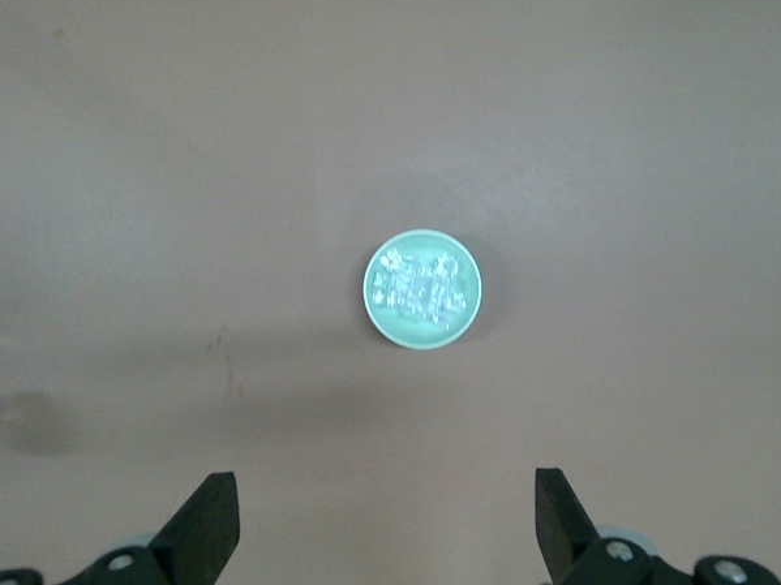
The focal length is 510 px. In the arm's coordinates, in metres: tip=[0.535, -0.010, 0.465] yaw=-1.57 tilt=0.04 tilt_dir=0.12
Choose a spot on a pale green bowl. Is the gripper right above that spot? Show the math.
Pale green bowl: pixel (412, 331)
Spot straight below the gripper: (409, 316)
Offset right in the image: about 0.004 m
Offset up in the image: about -0.018 m
Image right, in the arm's axes = (cos(yaw), sin(yaw)) = (cos(-1.57), sin(-1.57)) = (0.001, -1.000)
Image up, in the arm's axes = (-sin(yaw), cos(yaw)) = (1.000, 0.001)
Move = offset right * image right + offset up * image up = 0.004 * (0.001, -1.000) + (-0.018) * (1.000, 0.001) = (-0.018, -0.004) m
Target = tip + move = (0.535, -0.010) + (-0.018, -0.004) = (0.517, -0.014) m
Length of the move = sqrt((-0.018)^2 + (-0.004)^2) = 0.018 m
Lined up (within 0.02 m)? 0.018 < 0.02, so yes
